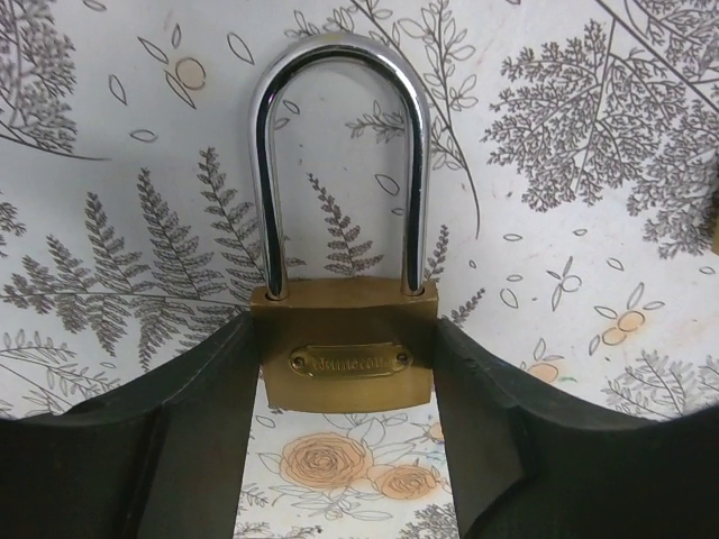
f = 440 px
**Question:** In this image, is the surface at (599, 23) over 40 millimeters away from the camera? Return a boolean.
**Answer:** true

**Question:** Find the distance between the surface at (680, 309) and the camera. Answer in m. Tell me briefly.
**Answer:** From the lens, the surface at (680, 309) is about 0.15 meters away.

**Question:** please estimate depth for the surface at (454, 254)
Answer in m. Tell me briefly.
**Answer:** The camera sees the surface at (454, 254) at a depth of 0.14 meters.

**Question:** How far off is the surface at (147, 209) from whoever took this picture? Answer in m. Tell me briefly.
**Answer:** The distance from the camera to the surface at (147, 209) is 0.13 meters.

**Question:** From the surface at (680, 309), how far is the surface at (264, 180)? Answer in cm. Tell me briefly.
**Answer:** Going straight from the surface at (680, 309) to the surface at (264, 180) covers 15 centimeters.

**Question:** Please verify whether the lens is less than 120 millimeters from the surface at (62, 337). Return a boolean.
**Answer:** false

